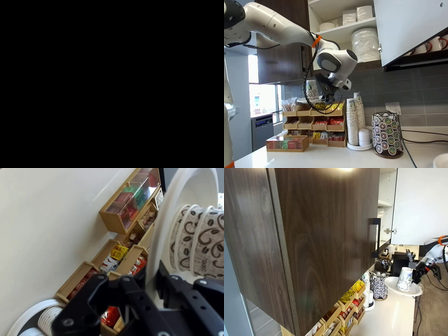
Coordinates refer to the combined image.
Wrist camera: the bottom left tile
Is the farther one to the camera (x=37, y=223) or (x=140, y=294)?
(x=37, y=223)

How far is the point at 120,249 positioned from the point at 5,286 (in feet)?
1.399

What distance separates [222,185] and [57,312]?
2710mm

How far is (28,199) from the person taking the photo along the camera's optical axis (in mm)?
465

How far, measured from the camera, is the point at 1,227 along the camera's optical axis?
432 millimetres

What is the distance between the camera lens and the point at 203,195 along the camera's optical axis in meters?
0.195

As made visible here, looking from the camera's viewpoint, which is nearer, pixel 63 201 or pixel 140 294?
pixel 140 294

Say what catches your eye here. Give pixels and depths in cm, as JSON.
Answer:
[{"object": "white plate", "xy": [161, 221], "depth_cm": 12.7}]

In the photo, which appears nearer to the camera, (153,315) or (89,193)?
(153,315)

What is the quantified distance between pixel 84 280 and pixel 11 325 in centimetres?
24.8

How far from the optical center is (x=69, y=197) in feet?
1.839

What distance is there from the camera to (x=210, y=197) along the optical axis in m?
0.199

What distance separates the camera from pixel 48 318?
0.529 m

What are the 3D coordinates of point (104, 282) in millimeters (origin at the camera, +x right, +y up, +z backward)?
(-5, -21, -119)

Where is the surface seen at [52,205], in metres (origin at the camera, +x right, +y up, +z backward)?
(-0.177, 0.138, -0.521)

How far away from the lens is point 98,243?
721mm

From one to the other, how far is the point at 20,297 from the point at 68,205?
0.315m

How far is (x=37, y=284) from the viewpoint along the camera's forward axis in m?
0.541
